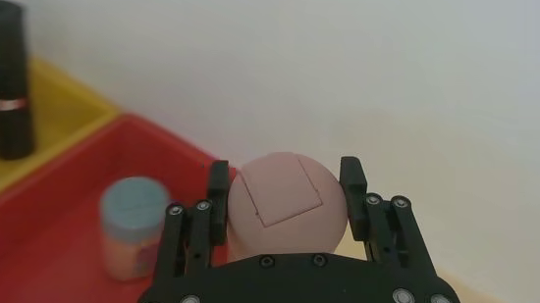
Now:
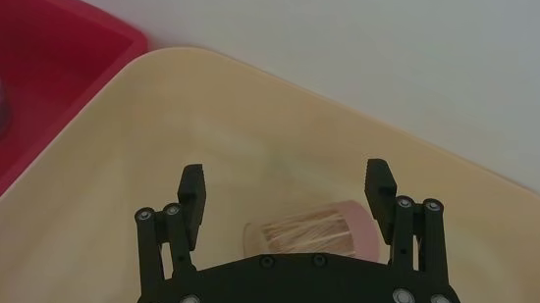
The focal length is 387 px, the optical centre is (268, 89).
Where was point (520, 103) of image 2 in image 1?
out of view
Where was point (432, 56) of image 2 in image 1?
[517, 245]
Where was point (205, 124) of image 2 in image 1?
hidden
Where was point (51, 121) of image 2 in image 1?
hidden
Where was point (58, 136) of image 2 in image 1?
hidden
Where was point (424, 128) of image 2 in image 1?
out of view
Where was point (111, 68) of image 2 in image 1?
hidden
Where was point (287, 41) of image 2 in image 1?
hidden
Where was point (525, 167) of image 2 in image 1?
out of view
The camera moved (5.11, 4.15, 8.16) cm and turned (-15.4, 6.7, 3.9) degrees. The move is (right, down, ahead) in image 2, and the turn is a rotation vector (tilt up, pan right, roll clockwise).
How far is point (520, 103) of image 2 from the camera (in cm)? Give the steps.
Match in image 1: out of view, so can't triangulate
Estimated depth ~ 23.6 cm
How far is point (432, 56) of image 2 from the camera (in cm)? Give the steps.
Match in image 1: (517, 245)
Lens distortion: small
Corrected for the turn = (517, 245) rotated by (15.4, -6.7, -3.9) degrees = (450, 114)
Disparity in y = 114 - 56 = 58 px
Pixels from centre = 114 - 89 = 25 px
Depth = (focal length * move down - pixels from centre * move ahead) / disparity = (387 * 4.15 - 25 * 8.16) / 58 = (1606.05 - 204) / 58 = 1402.05 / 58 = 24.2 cm
